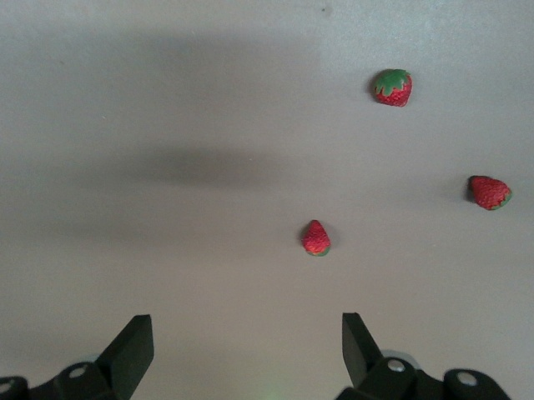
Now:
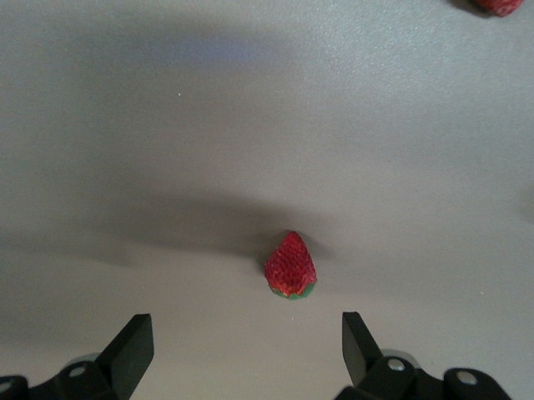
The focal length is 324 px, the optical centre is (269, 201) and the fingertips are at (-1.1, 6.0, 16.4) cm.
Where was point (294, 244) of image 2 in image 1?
[316, 227]
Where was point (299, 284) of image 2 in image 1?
[320, 247]
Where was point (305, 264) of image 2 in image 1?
[323, 237]
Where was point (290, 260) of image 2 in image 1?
[314, 235]
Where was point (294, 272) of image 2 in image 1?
[317, 241]
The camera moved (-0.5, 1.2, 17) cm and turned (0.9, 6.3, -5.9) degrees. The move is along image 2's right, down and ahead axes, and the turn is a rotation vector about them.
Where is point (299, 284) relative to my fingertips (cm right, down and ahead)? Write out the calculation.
Same point in image 1: (320, 247)
Lens distortion: small
With the camera's turn undone = (320, 247) rotated by (-0.9, -6.3, 5.9) degrees = (279, 255)
Shift in y = 255 - 284 = -29 px
Pixels from centre = 255 - 201 = 54 px
Depth = (focal length · move down - pixels from centre · move ahead) / shift = (324 · 1.2 - 54 · 17) / (-29) = (388.8 - 918) / (-29) = -529.2 / (-29) = 18.2 cm
Right of the camera = (x - centre x) · depth / focal length = (299 - 269) · 18.2 / 324 = 1.7 cm
Down from the camera = (y - centre y) · depth / focal length = (284 - 201) · 18.2 / 324 = 4.7 cm
Offset = (right, down, depth) - fingertips = (1.7, 4.7, 18.2) - (-1.1, 6.0, 16.4) = (2.8, -1.3, 1.8) cm
Between the fingers? no
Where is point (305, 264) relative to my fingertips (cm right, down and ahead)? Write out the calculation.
Same point in image 1: (323, 237)
Lens distortion: small
With the camera's turn undone = (323, 237) rotated by (-0.9, -6.3, 5.9) degrees = (283, 245)
Shift in x = 283 - 305 = -22 px
Pixels from centre = 283 - 269 = 14 px
Depth = (focal length · move right - pixels from centre · move ahead) / shift = (324 · (-0.5) - 14 · 17) / (-22) = (-162 - 238) / (-22) = -400 / (-22) = 18.2 cm
Right of the camera = (x - centre x) · depth / focal length = (305 - 269) · 18.2 / 324 = 2.0 cm
Down from the camera = (y - centre y) · depth / focal length = (264 - 201) · 18.2 / 324 = 3.5 cm
Offset = (right, down, depth) - fingertips = (2.0, 3.5, 18.2) - (-1.1, 6.0, 16.4) = (3.1, -2.5, 1.8) cm
Between the fingers? no
